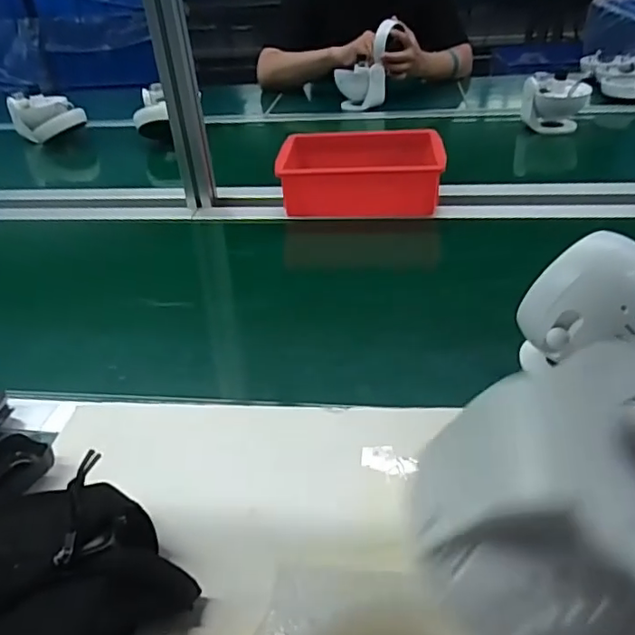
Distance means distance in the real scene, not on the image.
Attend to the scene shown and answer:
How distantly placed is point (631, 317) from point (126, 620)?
0.410 m

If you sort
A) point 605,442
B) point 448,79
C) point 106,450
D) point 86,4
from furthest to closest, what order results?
point 86,4, point 448,79, point 106,450, point 605,442

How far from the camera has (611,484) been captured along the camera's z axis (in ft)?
0.597

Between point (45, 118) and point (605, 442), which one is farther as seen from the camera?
point (45, 118)

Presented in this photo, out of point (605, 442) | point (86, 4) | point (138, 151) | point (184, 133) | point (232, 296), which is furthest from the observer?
point (86, 4)

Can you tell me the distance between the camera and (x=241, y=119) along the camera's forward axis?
4.171ft

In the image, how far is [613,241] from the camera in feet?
1.474

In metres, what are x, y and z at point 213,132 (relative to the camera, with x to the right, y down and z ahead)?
(-0.279, -0.494, 1.491)

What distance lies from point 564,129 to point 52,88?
203.4 centimetres

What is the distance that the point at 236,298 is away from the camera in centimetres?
104.2

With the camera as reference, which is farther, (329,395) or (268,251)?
(329,395)

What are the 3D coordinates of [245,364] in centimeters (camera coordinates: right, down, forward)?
(-14.0, 9.1, 108.8)

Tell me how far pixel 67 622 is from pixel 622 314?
428 mm

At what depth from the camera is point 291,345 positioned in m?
1.107

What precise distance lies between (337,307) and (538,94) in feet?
1.810

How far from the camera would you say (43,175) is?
3.973 feet

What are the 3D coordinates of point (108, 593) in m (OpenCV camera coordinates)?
(-0.122, 0.161, 0.325)

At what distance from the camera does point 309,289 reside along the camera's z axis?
42.87 inches

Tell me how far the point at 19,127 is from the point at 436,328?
36.47 inches

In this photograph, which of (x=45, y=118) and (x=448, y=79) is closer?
(x=45, y=118)

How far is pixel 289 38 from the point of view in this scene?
1550 mm

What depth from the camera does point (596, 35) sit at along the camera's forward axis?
5.626ft

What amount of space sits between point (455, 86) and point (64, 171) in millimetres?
974
